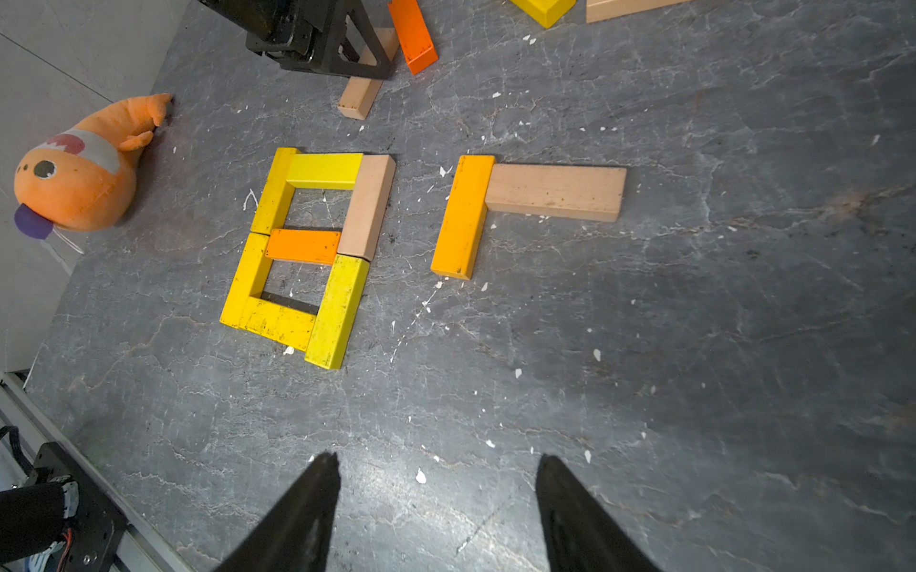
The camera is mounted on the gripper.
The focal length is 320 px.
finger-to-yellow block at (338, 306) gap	199 millimeters
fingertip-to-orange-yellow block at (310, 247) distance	253 millimeters
